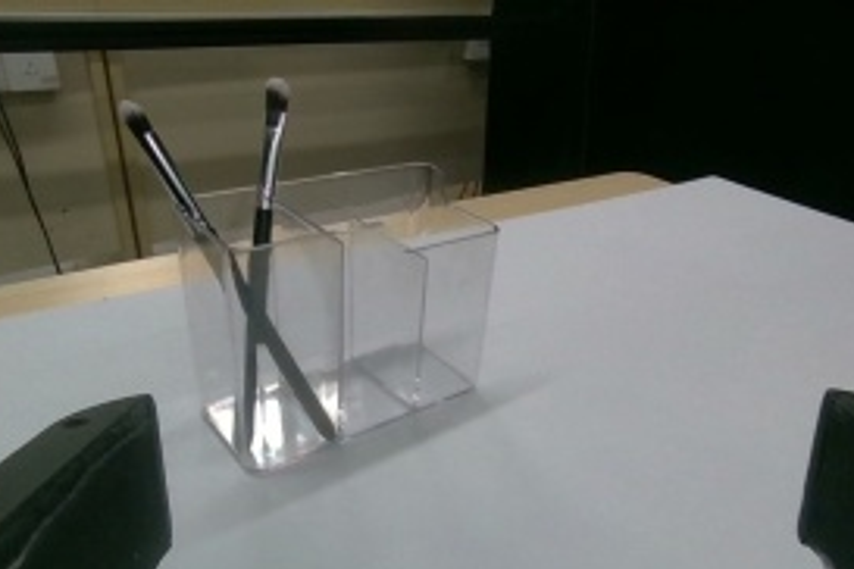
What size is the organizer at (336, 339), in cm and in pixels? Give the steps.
Actual span ≈ 13.3 cm
Opposite edges: (191, 340), (490, 291)
Span in pixels = √((490 - 191)² + (340 - 291)²) = 303 px
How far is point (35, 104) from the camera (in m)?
1.220
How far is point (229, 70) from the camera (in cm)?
142.0
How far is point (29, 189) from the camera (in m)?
1.275
